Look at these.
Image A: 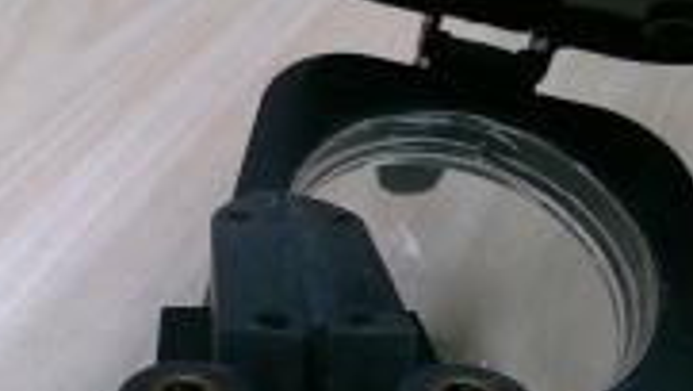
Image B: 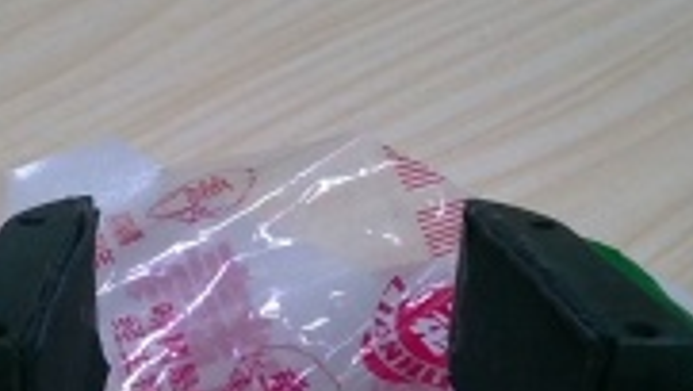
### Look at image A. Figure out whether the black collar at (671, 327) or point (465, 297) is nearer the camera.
That's the black collar at (671, 327).

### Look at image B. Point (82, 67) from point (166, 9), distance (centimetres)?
The distance is about 3.4cm.

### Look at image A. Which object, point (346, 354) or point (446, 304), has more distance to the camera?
That's point (446, 304).

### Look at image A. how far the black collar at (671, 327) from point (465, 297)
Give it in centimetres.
It comes to 12.0cm.

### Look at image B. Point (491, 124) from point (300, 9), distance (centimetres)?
Around 6.7cm.

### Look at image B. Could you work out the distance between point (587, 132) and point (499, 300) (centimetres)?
Straight line: 13.9cm.

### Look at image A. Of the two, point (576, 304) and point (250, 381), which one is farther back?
The more distant is point (576, 304).

